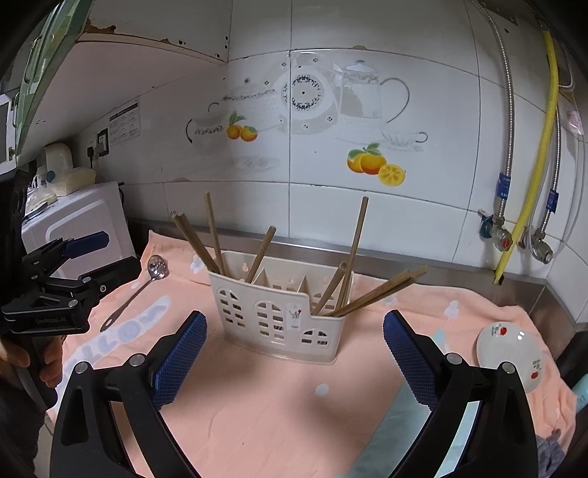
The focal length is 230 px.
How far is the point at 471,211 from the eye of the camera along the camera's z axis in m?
0.31

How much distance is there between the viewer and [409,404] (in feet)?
0.79

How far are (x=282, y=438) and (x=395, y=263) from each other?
13.09 inches

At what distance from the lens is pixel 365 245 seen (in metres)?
0.41

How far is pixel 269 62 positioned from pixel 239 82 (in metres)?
0.07

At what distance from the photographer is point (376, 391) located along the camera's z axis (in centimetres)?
26.8

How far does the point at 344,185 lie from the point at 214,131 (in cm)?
27.4

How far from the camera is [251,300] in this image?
28.3 cm

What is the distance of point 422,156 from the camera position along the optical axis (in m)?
0.30

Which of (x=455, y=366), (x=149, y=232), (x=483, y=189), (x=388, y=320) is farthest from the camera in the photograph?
(x=149, y=232)

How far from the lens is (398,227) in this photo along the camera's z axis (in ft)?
1.21

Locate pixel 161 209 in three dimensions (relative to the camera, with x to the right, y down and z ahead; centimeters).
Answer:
(-34.7, -10.7, 51.8)

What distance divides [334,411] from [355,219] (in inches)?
12.30

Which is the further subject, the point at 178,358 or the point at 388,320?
the point at 388,320

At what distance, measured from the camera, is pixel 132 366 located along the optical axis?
0.06 metres

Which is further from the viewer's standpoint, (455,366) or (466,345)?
(466,345)

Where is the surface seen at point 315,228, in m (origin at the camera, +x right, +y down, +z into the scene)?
(0.041, -0.041, 0.420)

